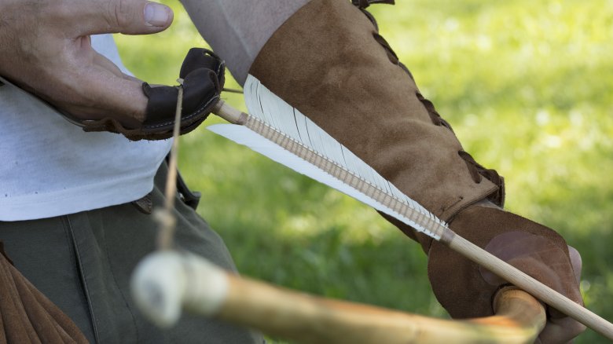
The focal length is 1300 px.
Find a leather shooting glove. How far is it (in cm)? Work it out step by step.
Pixel: (165, 101)
Endpoints: (83, 129), (225, 70)
Size in pixels = sqrt((225 - 83)^2 + (129 - 70)^2) = 154 px
Physical size: about 10.3 cm
Distance from the camera = focal length * physical size / size in pixels = 1300 * 10.3 / 154 = 86.9 cm
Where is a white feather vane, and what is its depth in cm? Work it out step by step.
Pixel: (321, 158)
Endpoints: (245, 101), (443, 231)
Size in pixels = sqrt((443 - 245)^2 + (231 - 101)^2) = 237 px
Physical size: about 16.4 cm
Distance from the camera = focal length * physical size / size in pixels = 1300 * 16.4 / 237 = 90.0 cm
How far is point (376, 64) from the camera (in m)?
0.99
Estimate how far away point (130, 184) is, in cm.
97.5
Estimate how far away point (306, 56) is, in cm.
99.5
